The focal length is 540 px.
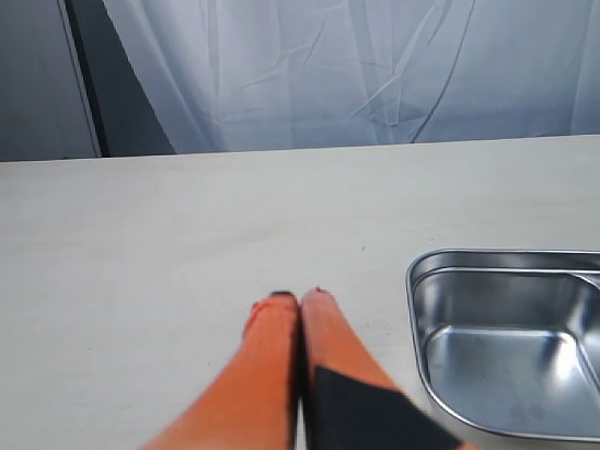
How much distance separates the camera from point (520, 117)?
773 millimetres

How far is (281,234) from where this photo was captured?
51.9 centimetres

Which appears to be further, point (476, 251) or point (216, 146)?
point (216, 146)

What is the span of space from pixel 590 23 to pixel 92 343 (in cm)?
70.6

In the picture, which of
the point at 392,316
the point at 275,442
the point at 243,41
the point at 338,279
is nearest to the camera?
the point at 275,442

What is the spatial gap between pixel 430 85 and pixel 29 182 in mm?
535

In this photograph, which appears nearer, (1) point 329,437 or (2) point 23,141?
(1) point 329,437

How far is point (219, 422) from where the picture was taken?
0.234 feet

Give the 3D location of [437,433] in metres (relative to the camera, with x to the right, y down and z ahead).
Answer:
(0.017, 0.026, 0.070)

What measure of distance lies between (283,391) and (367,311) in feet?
1.15

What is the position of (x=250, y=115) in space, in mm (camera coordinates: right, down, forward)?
(-71, -157, 762)

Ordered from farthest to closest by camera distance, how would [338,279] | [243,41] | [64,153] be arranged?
1. [64,153]
2. [243,41]
3. [338,279]

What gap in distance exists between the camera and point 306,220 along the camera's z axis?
541mm

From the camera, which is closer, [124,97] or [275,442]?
[275,442]

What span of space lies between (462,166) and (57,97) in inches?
31.11

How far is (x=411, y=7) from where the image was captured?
2.282 feet

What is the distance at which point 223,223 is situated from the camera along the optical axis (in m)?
0.54

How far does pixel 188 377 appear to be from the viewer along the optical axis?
1.222 feet

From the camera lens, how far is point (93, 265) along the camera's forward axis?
48.7cm

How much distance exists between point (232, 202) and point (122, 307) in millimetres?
182

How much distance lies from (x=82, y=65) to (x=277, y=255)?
720mm

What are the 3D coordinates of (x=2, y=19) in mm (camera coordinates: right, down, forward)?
(-534, -370, 949)

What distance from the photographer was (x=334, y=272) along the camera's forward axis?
0.47 metres
